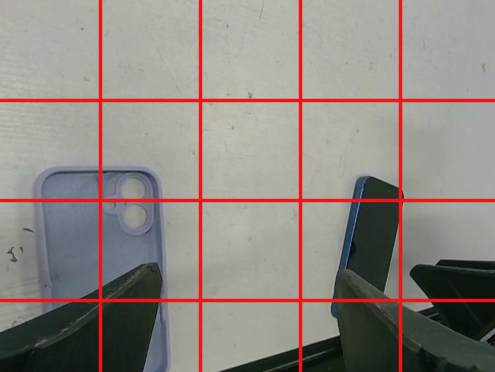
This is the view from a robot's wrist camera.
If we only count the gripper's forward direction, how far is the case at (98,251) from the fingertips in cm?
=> 6.9 cm
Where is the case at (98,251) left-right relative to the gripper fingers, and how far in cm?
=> 9.9 cm to the left
